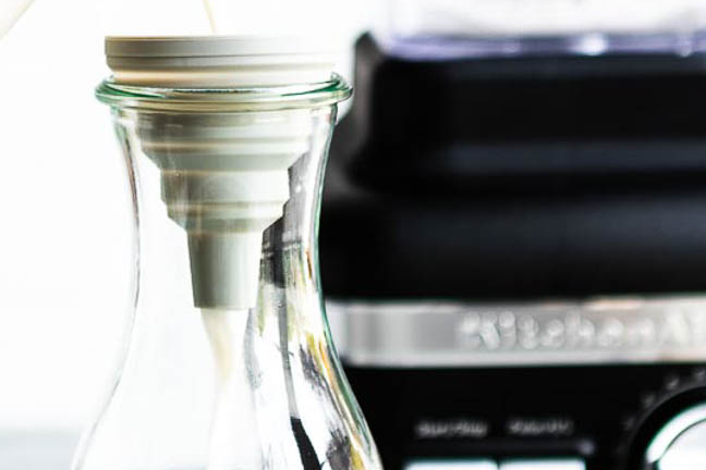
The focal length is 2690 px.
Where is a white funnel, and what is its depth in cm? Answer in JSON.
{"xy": [222, 144], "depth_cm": 76.9}
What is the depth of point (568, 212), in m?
0.97
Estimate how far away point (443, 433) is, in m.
0.97
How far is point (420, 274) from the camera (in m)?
0.97
